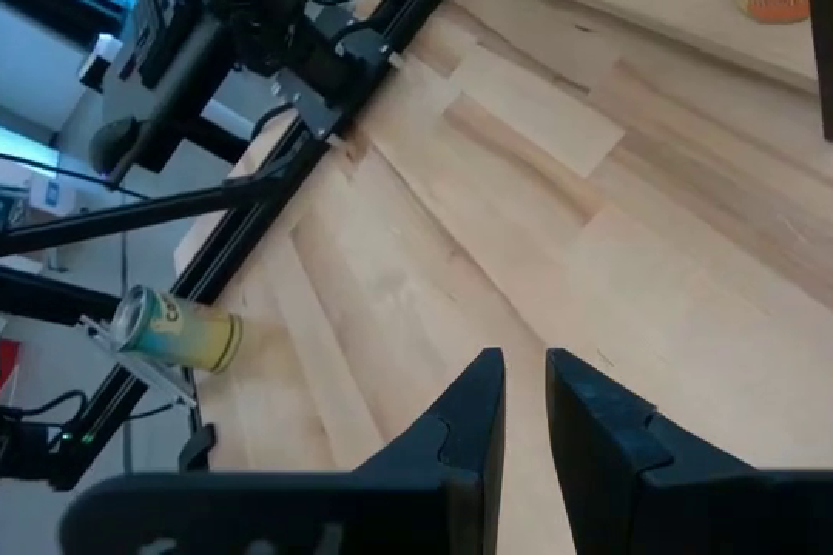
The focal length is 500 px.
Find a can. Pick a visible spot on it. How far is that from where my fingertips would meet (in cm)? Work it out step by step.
Where the fingertips would meet: at (529, 367), depth ≈ 10.9 cm
Can: at (171, 330), depth ≈ 47.9 cm
Forward = object depth − fingertip depth = 47.9 − 10.9 = 37.0 cm
Right of the fingertips ≈ -30.7 cm
Down from the fingertips ≈ 2.9 cm
Distance = √(forward² + right² + down²) = √(37.0² + (-30.7)² + 2.9²) = 48.2 cm
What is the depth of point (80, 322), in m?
0.530
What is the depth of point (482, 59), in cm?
44.8
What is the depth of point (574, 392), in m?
0.083
